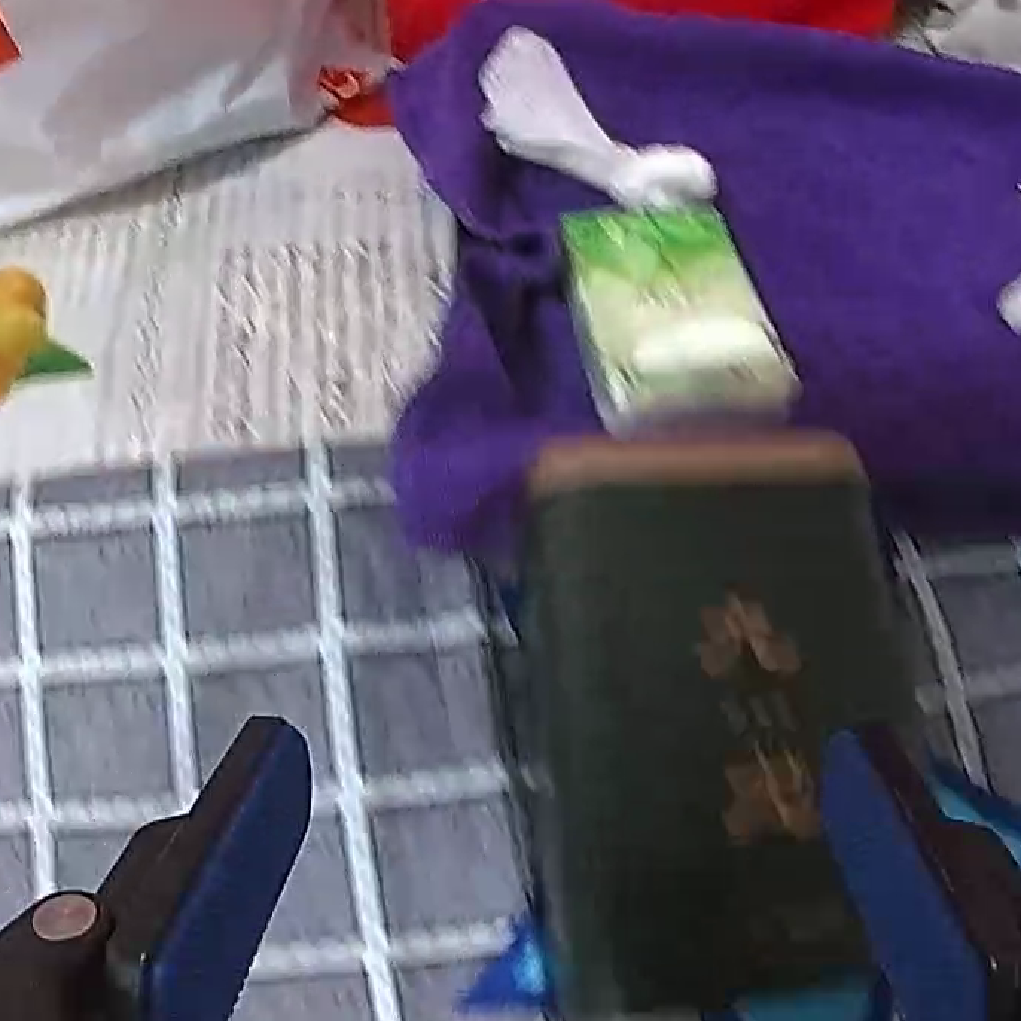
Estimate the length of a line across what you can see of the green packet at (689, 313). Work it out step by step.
Physical span ~ 5.6 cm
Opposite edges: (576, 327), (762, 305)
Apparent span = sqrt((762 - 576)**2 + (327 - 305)**2) = 187 px
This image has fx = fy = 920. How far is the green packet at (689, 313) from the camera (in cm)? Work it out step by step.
Distance = focal length * physical span / apparent span = 920 * 5.6 / 187 = 27.6 cm
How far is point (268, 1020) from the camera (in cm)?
18.5
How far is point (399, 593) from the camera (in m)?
0.233
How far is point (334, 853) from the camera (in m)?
0.205
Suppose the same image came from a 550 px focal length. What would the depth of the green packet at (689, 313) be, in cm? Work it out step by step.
Distance = focal length * physical span / apparent span = 550 * 5.6 / 187 = 16.5 cm
